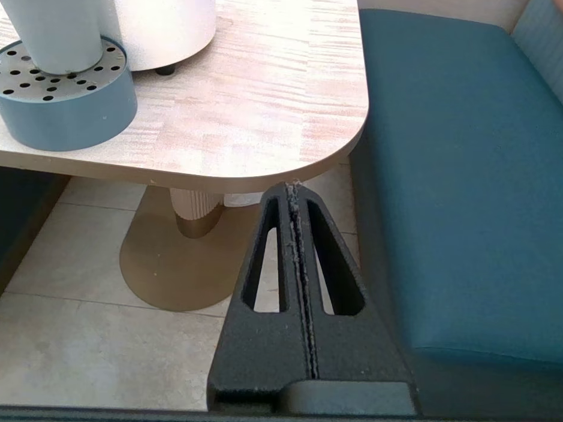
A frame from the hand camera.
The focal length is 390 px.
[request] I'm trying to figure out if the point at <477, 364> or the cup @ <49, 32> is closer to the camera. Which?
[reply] cup @ <49, 32>
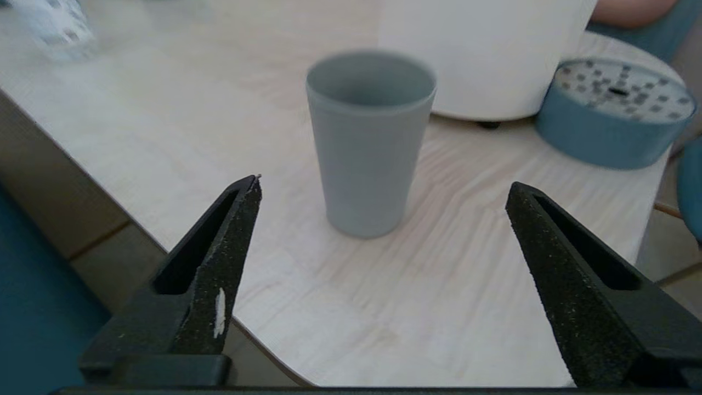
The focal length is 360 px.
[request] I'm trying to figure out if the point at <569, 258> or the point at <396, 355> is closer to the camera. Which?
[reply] point at <569, 258>
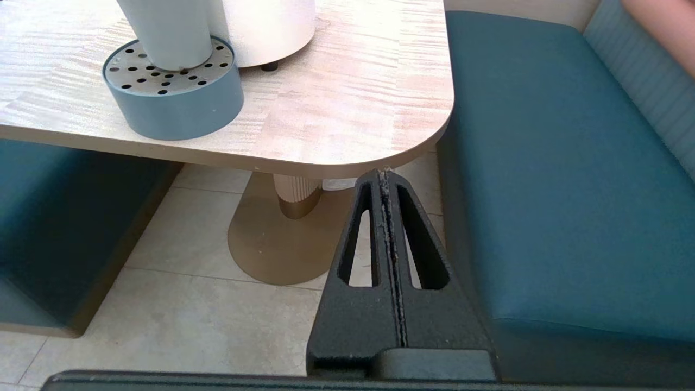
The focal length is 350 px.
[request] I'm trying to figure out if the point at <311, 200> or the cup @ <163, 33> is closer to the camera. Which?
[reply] cup @ <163, 33>
